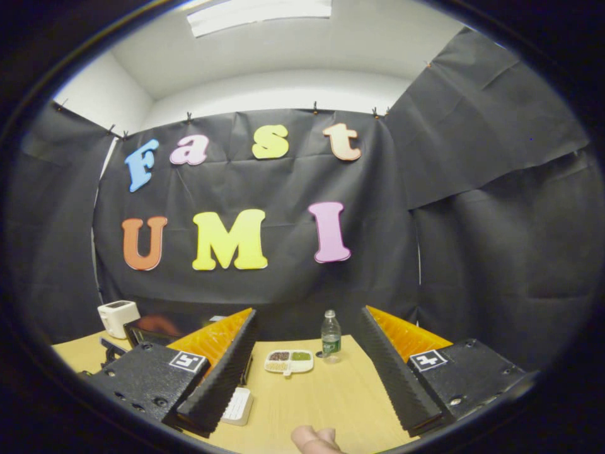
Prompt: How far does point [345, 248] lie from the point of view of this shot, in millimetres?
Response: Roughly 911 millimetres.

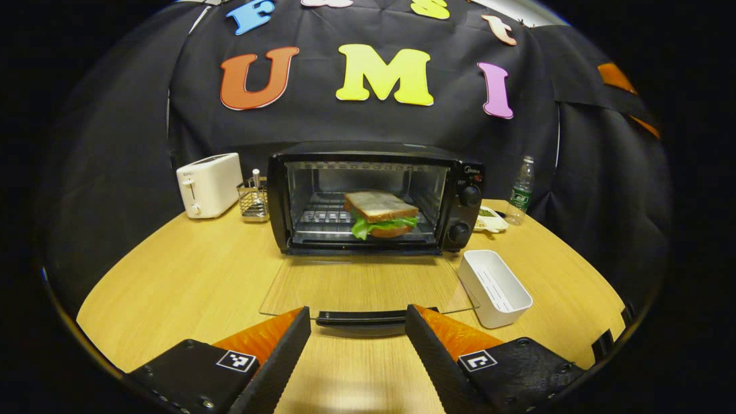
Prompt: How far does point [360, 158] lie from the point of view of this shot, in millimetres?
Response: Roughly 290 millimetres.

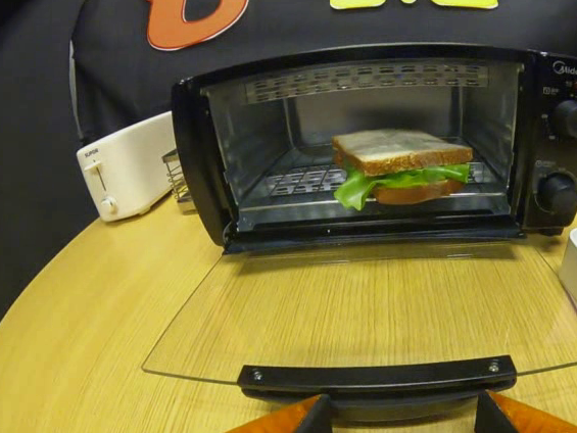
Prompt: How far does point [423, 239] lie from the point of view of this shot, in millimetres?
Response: Roughly 269 millimetres.

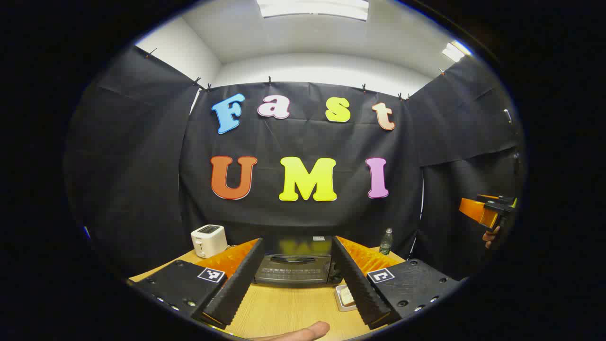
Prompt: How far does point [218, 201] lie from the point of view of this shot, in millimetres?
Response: Roughly 792 millimetres.

